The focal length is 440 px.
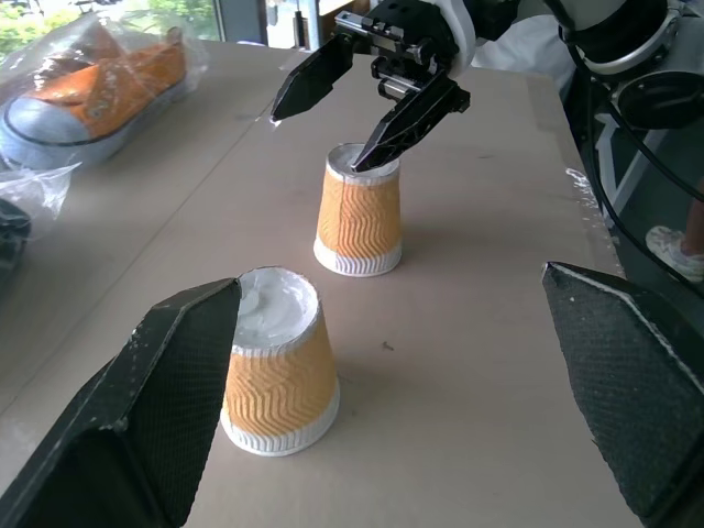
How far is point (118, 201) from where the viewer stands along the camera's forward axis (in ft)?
1.299

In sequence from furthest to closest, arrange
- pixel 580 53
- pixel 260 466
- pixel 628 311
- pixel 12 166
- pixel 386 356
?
pixel 12 166 → pixel 580 53 → pixel 386 356 → pixel 260 466 → pixel 628 311

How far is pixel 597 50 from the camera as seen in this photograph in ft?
0.969

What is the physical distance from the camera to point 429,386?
0.865 ft

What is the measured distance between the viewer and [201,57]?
56.5 centimetres

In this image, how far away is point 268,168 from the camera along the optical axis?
0.440 metres

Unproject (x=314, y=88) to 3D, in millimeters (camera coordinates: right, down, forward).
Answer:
(-25, -112, 274)

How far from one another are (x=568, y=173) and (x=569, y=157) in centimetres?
3.5

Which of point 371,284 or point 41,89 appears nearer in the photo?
point 371,284

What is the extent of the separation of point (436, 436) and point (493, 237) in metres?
0.192

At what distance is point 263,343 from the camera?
18.4 centimetres

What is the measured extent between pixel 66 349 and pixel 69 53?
1.223 ft

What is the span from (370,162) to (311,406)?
13.4cm

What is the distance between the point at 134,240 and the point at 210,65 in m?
0.392

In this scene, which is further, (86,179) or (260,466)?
(86,179)

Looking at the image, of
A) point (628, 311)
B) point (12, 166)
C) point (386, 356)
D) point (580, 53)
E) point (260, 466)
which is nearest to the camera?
point (628, 311)

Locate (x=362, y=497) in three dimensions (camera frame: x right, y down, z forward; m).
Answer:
(0.005, 0.117, 0.216)

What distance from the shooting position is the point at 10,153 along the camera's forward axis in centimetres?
37.8

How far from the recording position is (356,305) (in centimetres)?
31.1

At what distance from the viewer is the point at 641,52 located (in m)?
0.290

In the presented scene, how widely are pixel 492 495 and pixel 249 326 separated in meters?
0.149

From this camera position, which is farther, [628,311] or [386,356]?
[386,356]

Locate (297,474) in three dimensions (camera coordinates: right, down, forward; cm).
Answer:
(-2.9, 10.9, 22.4)
